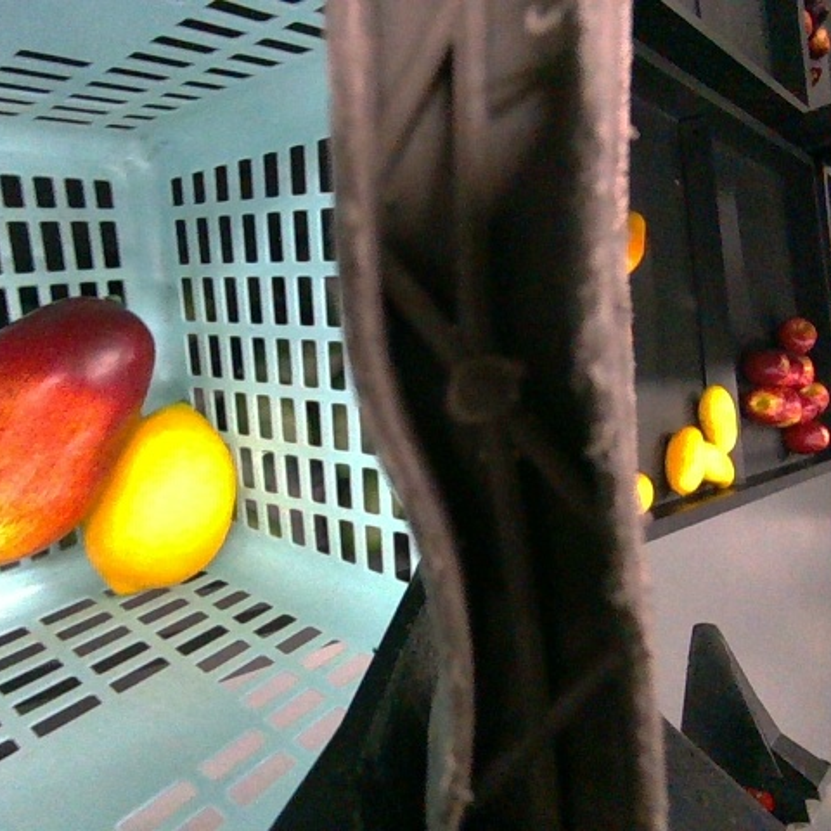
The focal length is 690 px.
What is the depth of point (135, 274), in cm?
32.0
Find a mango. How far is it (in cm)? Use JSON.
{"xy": [32, 435], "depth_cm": 24.1}
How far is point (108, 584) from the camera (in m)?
0.322
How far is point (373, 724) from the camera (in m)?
0.072
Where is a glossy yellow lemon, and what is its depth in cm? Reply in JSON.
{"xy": [160, 499], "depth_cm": 29.7}
